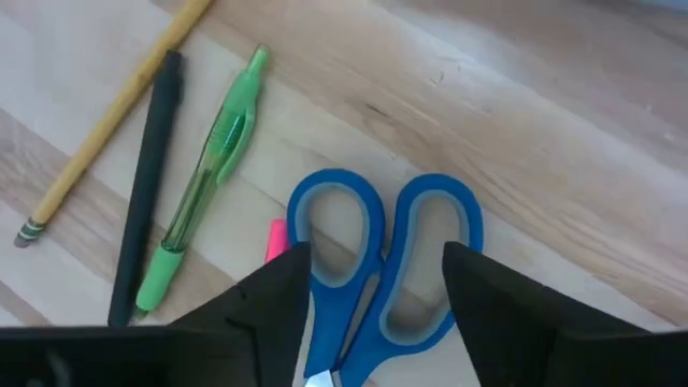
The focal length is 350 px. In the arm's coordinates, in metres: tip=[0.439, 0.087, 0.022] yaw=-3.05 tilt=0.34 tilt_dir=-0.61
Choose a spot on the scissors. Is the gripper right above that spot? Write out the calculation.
Scissors: pixel (376, 247)
Spot straight below the gripper: (390, 234)
Error right in the image ~ -0.005 m
Error up in the image ~ -0.006 m
Image right, in the arm's axes = (cos(yaw), sin(yaw)) = (cos(-3.05), sin(-3.05)) = (-0.996, -0.091)
Image up, in the arm's axes = (-sin(yaw), cos(yaw)) = (0.091, -0.996)
Move = error right * image right + error up * image up = -0.005 * (-0.996, -0.091) + (-0.006) * (0.091, -0.996) = (0.004, 0.006) m
Target = tip + move = (0.439, 0.087) + (0.004, 0.006) = (0.443, 0.093) m
Length of the move = sqrt(0.004**2 + 0.006**2) = 0.007 m
Lined up (within 0.02 m)? 0.007 < 0.02, so yes
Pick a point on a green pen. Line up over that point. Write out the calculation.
Green pen: pixel (210, 173)
Spot straight below the gripper: (390, 234)
Error right in the image ~ -0.079 m
Error up in the image ~ 0.021 m
Image right, in the arm's axes = (cos(yaw), sin(yaw)) = (cos(-3.05), sin(-3.05)) = (-0.996, -0.091)
Image up, in the arm's axes = (-sin(yaw), cos(yaw)) = (0.091, -0.996)
Move = error right * image right + error up * image up = -0.079 * (-0.996, -0.091) + 0.021 * (0.091, -0.996) = (0.081, -0.014) m
Target = tip + move = (0.439, 0.087) + (0.081, -0.014) = (0.520, 0.073) m
Length of the move = sqrt(0.081**2 + (-0.014)**2) = 0.082 m
Lined up to begin with (within 0.02 m)? 0.082 >= 0.02, so no
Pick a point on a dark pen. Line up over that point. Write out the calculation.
Dark pen: pixel (145, 204)
Spot straight below the gripper: (390, 234)
Error right in the image ~ -0.114 m
Error up in the image ~ 0.006 m
Image right, in the arm's axes = (cos(yaw), sin(yaw)) = (cos(-3.05), sin(-3.05)) = (-0.996, -0.091)
Image up, in the arm's axes = (-sin(yaw), cos(yaw)) = (0.091, -0.996)
Move = error right * image right + error up * image up = -0.114 * (-0.996, -0.091) + 0.006 * (0.091, -0.996) = (0.114, 0.004) m
Target = tip + move = (0.439, 0.087) + (0.114, 0.004) = (0.553, 0.091) m
Length of the move = sqrt(0.114**2 + 0.004**2) = 0.114 m
Lined up to begin with (within 0.02 m)? 0.114 >= 0.02, so no
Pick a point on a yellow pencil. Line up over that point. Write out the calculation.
Yellow pencil: pixel (109, 119)
Spot straight below the gripper: (390, 234)
Error right in the image ~ -0.135 m
Error up in the image ~ 0.046 m
Image right, in the arm's axes = (cos(yaw), sin(yaw)) = (cos(-3.05), sin(-3.05)) = (-0.996, -0.091)
Image up, in the arm's axes = (-sin(yaw), cos(yaw)) = (0.091, -0.996)
Move = error right * image right + error up * image up = -0.135 * (-0.996, -0.091) + 0.046 * (0.091, -0.996) = (0.139, -0.034) m
Target = tip + move = (0.439, 0.087) + (0.139, -0.034) = (0.578, 0.053) m
Length of the move = sqrt(0.139**2 + (-0.034)**2) = 0.143 m
Lined up to begin with (within 0.02 m)? 0.143 >= 0.02, so no
